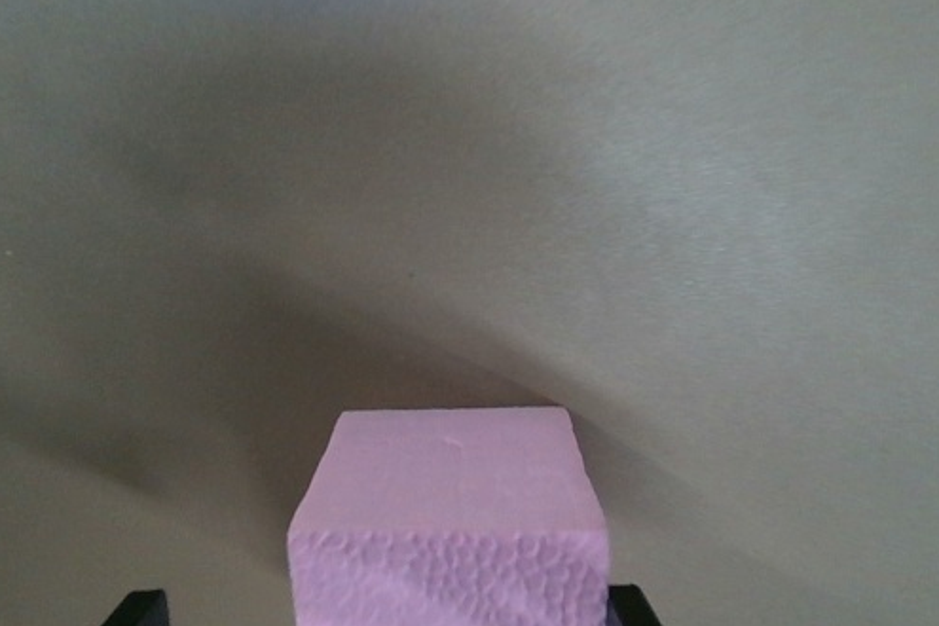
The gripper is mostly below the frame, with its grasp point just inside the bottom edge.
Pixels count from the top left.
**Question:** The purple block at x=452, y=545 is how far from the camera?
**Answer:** 0.135 metres

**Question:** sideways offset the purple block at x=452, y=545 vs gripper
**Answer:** Right: 0.013 metres

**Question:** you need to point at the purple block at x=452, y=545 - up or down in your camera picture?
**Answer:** Up

